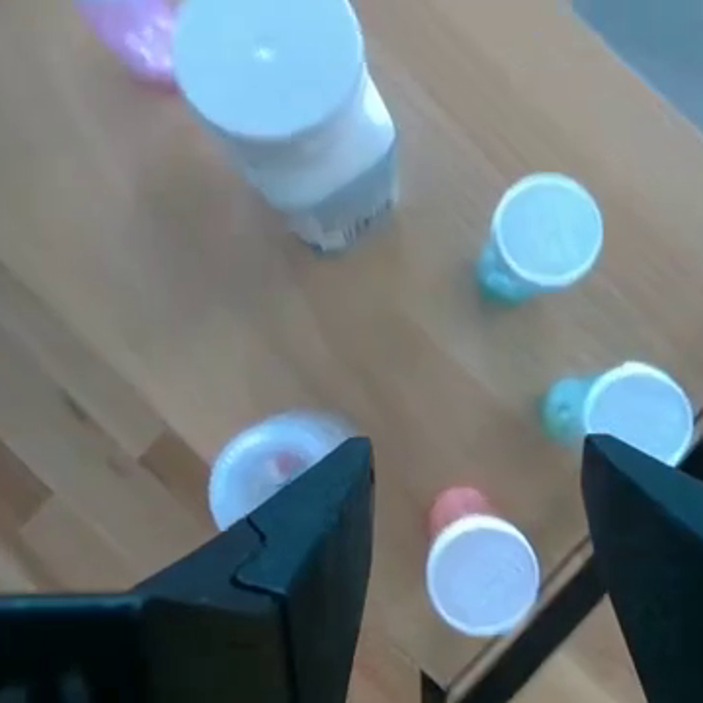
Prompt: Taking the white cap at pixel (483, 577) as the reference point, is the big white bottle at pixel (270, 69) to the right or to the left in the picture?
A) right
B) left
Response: B

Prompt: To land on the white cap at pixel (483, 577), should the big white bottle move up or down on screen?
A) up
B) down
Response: B

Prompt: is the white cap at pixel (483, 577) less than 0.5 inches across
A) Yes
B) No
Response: B

